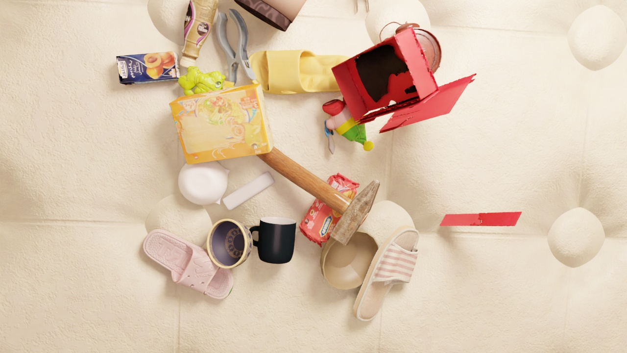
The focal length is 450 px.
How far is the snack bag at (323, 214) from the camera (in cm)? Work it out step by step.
Opposite edges: (347, 177), (309, 239)
True span ≈ 17.2 cm
Span in the image = √((347 − 309)² + (239 − 177)²) = 73 px
Depth = focal length × true span / span in the image = 450 × 17.2 / 73 = 106.0 cm
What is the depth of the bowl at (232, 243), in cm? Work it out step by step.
Opposite edges: (228, 218), (228, 269)
True span ≈ 11.8 cm
Span in the image = 269 − 218 = 51 px
Depth = focal length × true span / span in the image = 450 × 11.8 / 51 = 104.1 cm
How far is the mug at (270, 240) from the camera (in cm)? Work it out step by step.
Opposite edges: (272, 216), (273, 264)
True span ≈ 11.1 cm
Span in the image = √((273 − 272)² + (264 − 216)²) = 48 px
Depth = focal length × true span / span in the image = 450 × 11.1 / 48 = 104.1 cm
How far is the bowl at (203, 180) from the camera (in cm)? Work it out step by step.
Opposite edges: (178, 183), (227, 183)
True span ≈ 11.5 cm
Span in the image = 227 − 178 = 49 px
Depth = focal length × true span / span in the image = 450 × 11.5 / 49 = 105.6 cm
